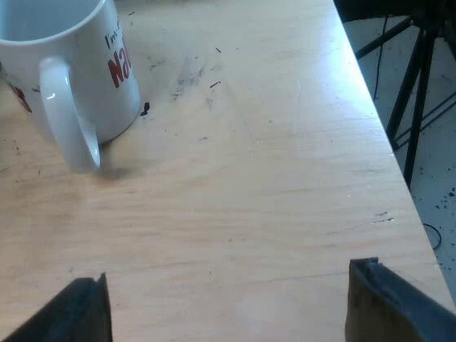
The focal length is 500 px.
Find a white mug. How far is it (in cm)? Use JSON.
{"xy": [61, 66], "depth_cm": 28.3}
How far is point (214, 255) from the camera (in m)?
0.303
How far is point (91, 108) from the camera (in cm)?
32.4
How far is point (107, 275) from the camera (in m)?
0.302
